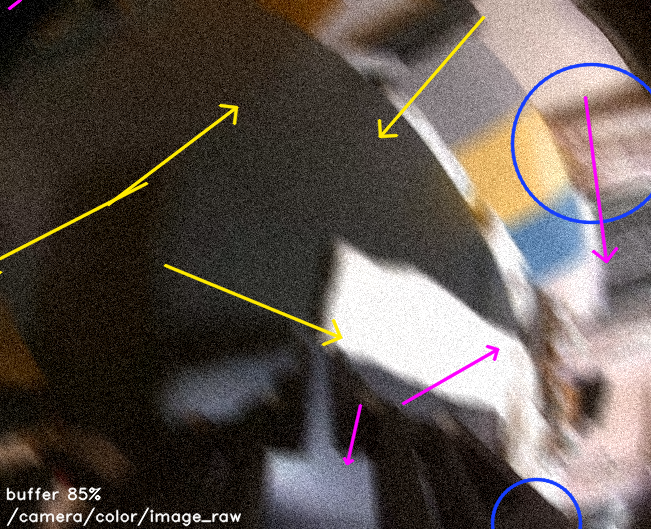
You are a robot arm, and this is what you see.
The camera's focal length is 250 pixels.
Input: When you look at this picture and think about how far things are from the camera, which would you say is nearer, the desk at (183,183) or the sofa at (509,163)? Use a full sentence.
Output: Of the desk at (183,183) and the sofa at (509,163), the shallower in depth is the desk.
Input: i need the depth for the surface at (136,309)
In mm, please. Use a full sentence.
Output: From the lens, the surface at (136,309) is about 108 mm away.
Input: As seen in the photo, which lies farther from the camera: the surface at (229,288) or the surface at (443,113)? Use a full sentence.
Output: In this photo, of the surface at (229,288) and the surface at (443,113), the more distant one is the surface at (443,113).
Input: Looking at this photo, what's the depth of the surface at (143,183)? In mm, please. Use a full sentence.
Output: Looking through the camera, the surface at (143,183) is about 122 mm away.
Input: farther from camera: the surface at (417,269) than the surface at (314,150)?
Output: Yes
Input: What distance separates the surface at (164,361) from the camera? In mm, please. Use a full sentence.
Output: The surface at (164,361) has a depth from the camera of 111 mm.
